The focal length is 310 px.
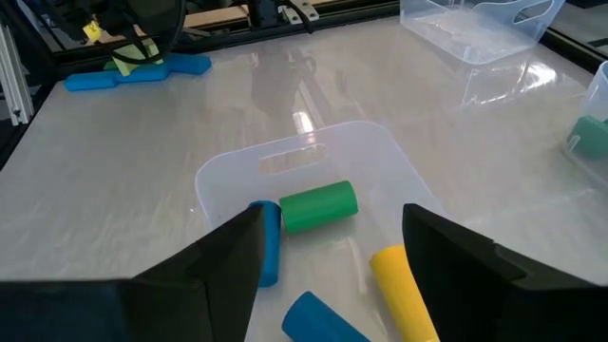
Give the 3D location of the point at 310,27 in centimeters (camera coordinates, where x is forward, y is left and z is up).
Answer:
(50.7, -1.0, 23.7)

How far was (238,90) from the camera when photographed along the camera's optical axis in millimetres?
420

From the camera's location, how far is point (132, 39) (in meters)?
0.399

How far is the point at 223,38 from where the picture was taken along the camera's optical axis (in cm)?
49.9

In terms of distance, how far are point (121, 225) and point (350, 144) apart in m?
0.225

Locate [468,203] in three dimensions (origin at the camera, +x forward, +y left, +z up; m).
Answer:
(0.269, -0.145, -0.029)

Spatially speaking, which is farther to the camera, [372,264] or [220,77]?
[220,77]

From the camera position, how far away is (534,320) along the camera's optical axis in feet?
0.173

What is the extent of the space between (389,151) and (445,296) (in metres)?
0.147

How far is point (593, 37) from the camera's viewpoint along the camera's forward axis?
1.966 m

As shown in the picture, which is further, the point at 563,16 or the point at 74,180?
the point at 563,16

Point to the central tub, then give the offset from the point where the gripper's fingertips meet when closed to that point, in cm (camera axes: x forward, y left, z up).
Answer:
[313,166], offset (13.5, 0.3, 2.1)

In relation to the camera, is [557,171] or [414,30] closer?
[557,171]

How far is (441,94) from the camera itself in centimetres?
37.4

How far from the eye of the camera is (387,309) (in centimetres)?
21.7

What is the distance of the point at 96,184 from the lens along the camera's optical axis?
12.79 inches

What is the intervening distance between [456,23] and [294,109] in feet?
0.798

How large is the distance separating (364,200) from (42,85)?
527mm
